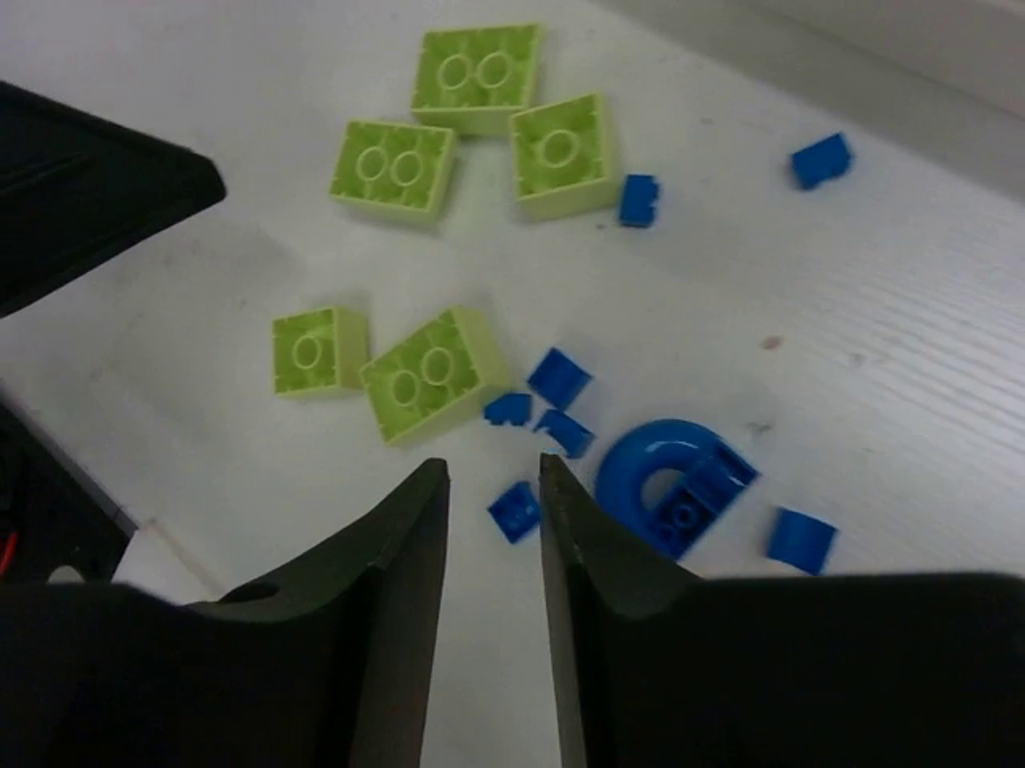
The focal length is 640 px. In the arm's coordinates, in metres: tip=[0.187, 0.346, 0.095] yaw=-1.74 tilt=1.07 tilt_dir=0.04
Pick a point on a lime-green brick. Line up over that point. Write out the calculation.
Lime-green brick: at (474, 72)
Going straight down, the gripper lands at: (583, 475)
Error right in the picture ≈ -0.027 m
Error up in the picture ≈ 0.142 m
Picture right, in the arm's axes = (cos(yaw), sin(yaw)) = (cos(-1.74), sin(-1.74)) = (-0.168, -0.986)
Picture up, in the arm's axes = (-sin(yaw), cos(yaw)) = (0.986, -0.168)
Move = error right × picture right + error up × picture up = -0.027 × (-0.168, -0.986) + 0.142 × (0.986, -0.168) = (0.145, 0.003) m
Target = tip + move = (0.187, 0.346) + (0.145, 0.003) = (0.332, 0.349) m
Distance to move = √(0.145² + 0.003²) = 0.145 m
Lined up before the move (within 0.02 m)? 0.145 ≥ 0.02, so no
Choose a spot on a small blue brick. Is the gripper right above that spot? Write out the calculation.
Small blue brick: at (514, 511)
Going straight down, the gripper lands at: (583, 475)
Error right in the picture ≈ -0.023 m
Error up in the picture ≈ -0.012 m
Picture right, in the arm's axes = (cos(yaw), sin(yaw)) = (cos(-1.74), sin(-1.74)) = (-0.168, -0.986)
Picture up, in the arm's axes = (-sin(yaw), cos(yaw)) = (0.986, -0.168)
Move = error right × picture right + error up × picture up = -0.023 × (-0.168, -0.986) + (-0.012) × (0.986, -0.168) = (-0.008, 0.025) m
Target = tip + move = (0.187, 0.346) + (-0.008, 0.025) = (0.179, 0.371) m
Distance to move = √((-0.008)² + 0.025²) = 0.026 m
Lined up (within 0.02 m)? 0.026 ≥ 0.02, so no
